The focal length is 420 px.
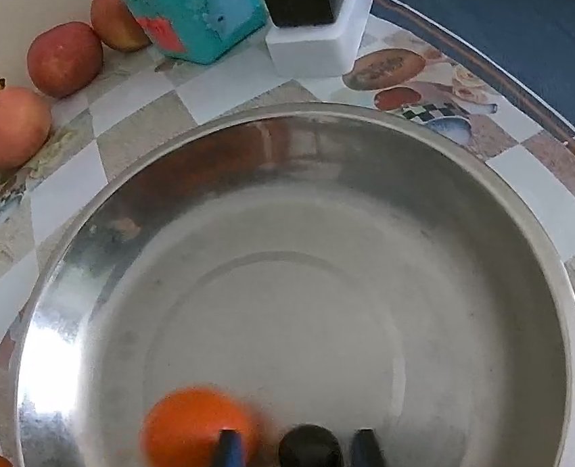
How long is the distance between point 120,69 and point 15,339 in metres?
0.248

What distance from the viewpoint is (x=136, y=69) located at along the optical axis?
0.324 meters

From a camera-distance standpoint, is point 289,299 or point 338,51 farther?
point 338,51

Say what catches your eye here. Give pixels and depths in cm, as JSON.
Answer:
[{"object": "orange", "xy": [194, 433], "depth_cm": 11.7}, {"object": "dark round fruit", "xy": [310, 461], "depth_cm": 11.9}, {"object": "steel bowl", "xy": [532, 291], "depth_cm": 12.3}]

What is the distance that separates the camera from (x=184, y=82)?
28.6cm

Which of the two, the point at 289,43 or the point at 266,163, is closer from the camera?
the point at 266,163

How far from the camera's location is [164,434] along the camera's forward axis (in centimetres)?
12.0

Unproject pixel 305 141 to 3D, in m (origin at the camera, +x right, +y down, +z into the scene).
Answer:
(0.008, -0.043, 0.188)

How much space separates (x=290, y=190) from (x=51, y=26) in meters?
0.363

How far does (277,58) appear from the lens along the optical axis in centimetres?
24.7

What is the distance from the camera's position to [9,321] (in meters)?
0.219

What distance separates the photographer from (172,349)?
17.7cm

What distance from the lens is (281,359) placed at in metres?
0.162

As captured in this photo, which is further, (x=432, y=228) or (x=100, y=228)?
(x=100, y=228)

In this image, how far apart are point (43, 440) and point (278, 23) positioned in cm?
25.8

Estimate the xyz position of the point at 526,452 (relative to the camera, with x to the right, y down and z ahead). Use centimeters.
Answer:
(7.8, 6.6, 10.3)

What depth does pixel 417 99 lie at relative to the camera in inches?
8.54

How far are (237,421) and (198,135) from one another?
0.133 metres
